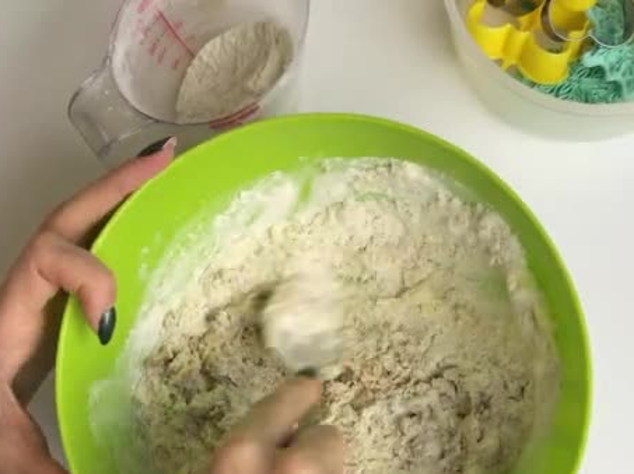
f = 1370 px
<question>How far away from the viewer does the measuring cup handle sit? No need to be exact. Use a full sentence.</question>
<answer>The scene depth at the measuring cup handle is 26in.</answer>
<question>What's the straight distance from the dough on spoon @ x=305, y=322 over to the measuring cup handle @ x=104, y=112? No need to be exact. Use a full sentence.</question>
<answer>As the crow flies, the dough on spoon @ x=305, y=322 to the measuring cup handle @ x=104, y=112 is 6in.</answer>
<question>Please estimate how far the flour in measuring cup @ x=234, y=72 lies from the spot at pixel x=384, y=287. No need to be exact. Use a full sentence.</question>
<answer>The vector from the flour in measuring cup @ x=234, y=72 to the spot at pixel x=384, y=287 has a length of 5in.</answer>
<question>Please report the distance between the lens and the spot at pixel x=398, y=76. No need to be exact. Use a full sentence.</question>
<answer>Relative to the camera, the spot at pixel x=398, y=76 sits at a depth of 28in.</answer>
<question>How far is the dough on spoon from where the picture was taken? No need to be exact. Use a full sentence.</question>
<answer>Measured from the camera, the dough on spoon is 27in away.</answer>
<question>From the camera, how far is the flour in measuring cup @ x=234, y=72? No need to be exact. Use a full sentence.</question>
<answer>From the look of it, the flour in measuring cup @ x=234, y=72 is 27in from the camera.</answer>
